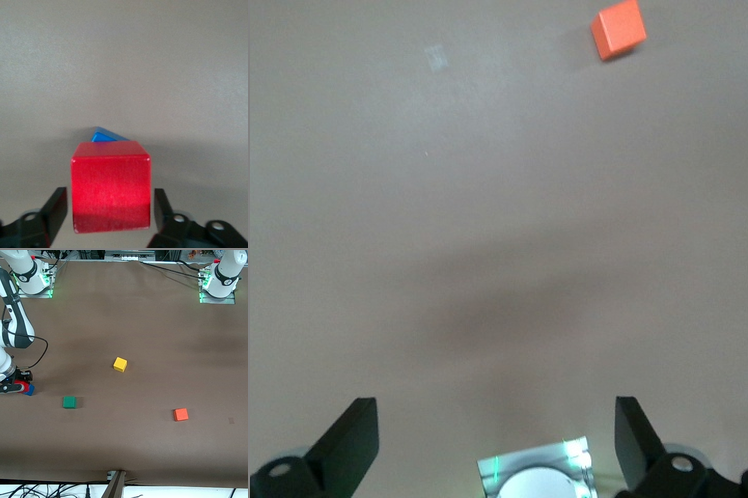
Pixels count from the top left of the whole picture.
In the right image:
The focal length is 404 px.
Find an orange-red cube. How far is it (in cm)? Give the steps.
Pixel: (618, 29)
Edges: (593, 40), (643, 19)
Span in pixels = √((643 − 593)² + (40 − 19)²) = 54 px
Physical span ≈ 6.6 cm
Distance from the camera = focal length × physical span ÷ span in pixels = 404 × 6.6 ÷ 54 = 49.4 cm
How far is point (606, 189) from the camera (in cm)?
59.9
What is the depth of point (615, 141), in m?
0.583
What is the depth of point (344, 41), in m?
0.524
